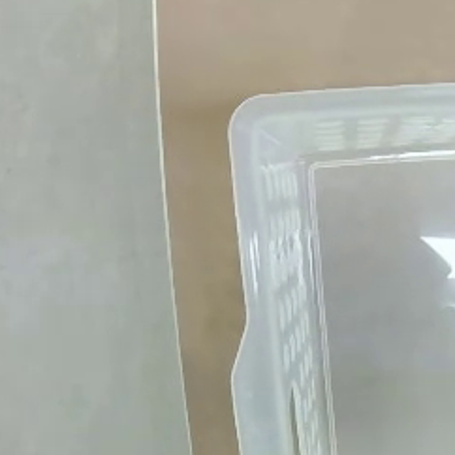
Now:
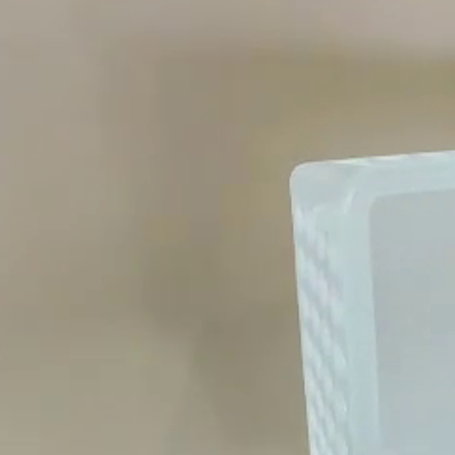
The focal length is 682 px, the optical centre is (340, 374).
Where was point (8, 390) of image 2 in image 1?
out of view
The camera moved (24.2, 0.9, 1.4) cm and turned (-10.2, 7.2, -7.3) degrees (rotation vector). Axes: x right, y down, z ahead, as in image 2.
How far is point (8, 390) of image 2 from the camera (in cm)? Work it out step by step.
In image 1: out of view, so can't triangulate
Estimated depth ≈ 27.5 cm
